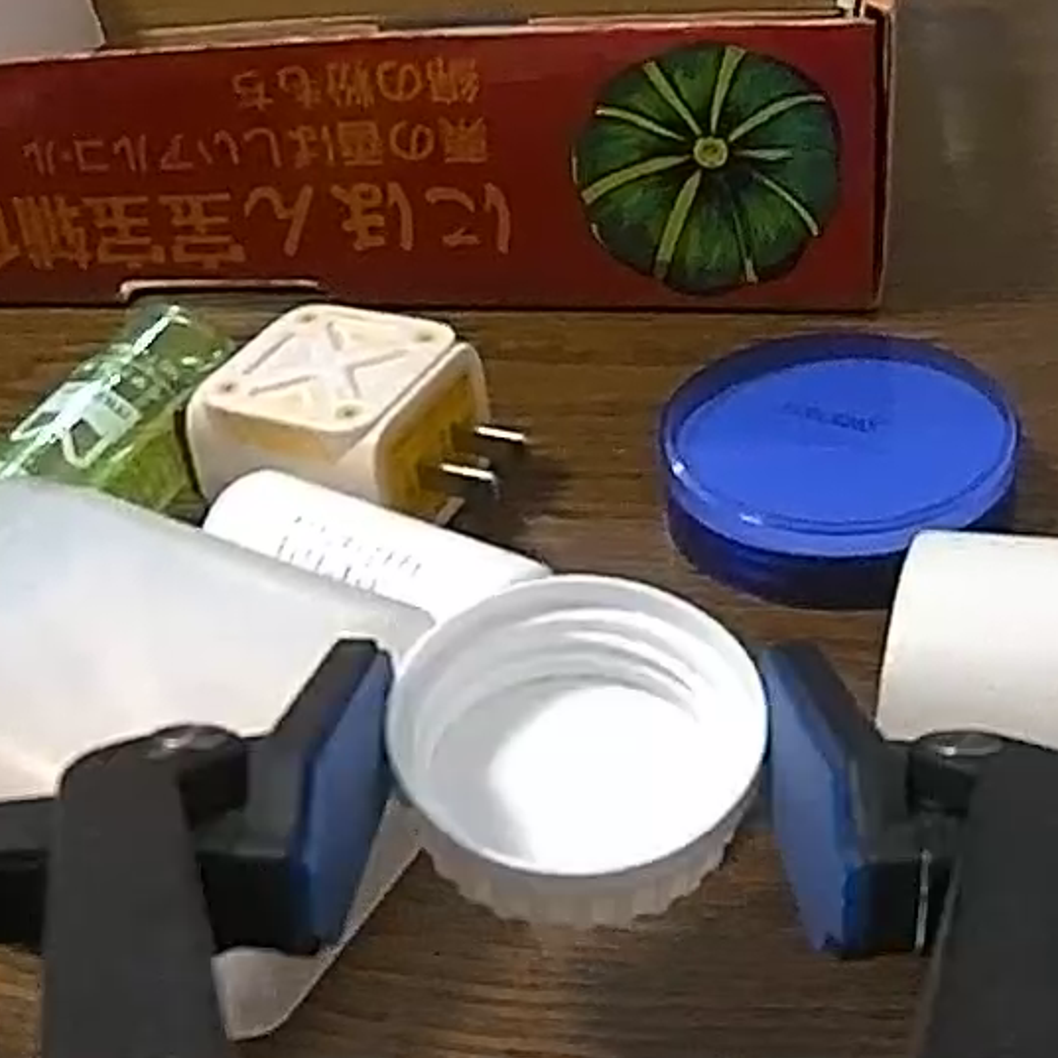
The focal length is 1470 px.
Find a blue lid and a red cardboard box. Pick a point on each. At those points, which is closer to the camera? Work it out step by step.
Blue lid: pixel (808, 460), depth ≈ 26.2 cm
Red cardboard box: pixel (578, 69), depth ≈ 31.2 cm
Compare the depths: 26.2 < 31.2
Closer to the camera: blue lid
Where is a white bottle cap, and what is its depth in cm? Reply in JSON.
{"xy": [578, 735], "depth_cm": 13.5}
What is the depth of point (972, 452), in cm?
25.8
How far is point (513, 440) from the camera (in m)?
0.269
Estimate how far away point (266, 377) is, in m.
0.269
